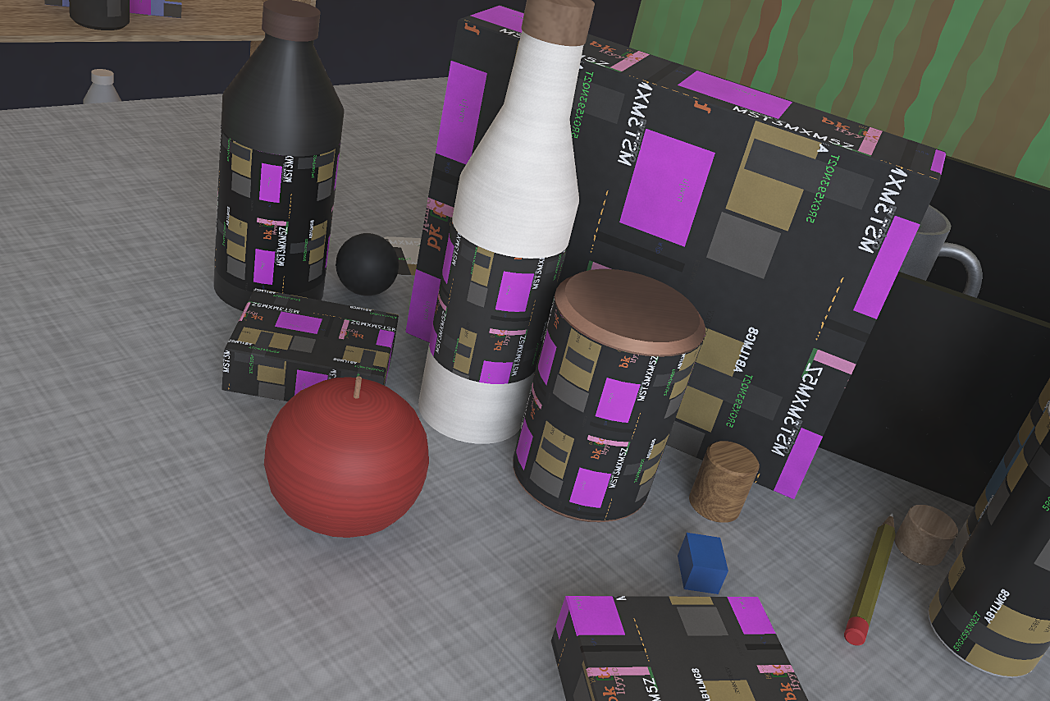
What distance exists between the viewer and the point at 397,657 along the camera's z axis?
417mm

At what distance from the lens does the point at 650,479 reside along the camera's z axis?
51.2 cm

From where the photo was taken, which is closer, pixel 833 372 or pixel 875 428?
pixel 833 372

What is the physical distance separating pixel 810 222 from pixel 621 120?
0.349 feet

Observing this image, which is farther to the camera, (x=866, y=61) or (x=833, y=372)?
(x=866, y=61)

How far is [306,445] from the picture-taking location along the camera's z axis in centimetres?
42.9

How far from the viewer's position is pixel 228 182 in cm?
57.1

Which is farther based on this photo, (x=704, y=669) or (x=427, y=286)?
(x=427, y=286)

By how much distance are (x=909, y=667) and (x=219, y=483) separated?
33.6cm

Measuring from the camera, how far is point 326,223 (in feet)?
1.970

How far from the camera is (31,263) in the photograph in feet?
1.980

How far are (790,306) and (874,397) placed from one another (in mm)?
109

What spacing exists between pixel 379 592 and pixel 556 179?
205 mm

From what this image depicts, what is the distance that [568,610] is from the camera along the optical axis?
419mm

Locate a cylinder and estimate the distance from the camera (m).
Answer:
(925, 534), 0.529 m

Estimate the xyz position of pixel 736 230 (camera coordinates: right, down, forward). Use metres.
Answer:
(0.106, -0.061, 0.509)

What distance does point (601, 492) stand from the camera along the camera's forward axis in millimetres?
496

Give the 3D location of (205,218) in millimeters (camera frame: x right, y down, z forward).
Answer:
(-219, -90, 692)
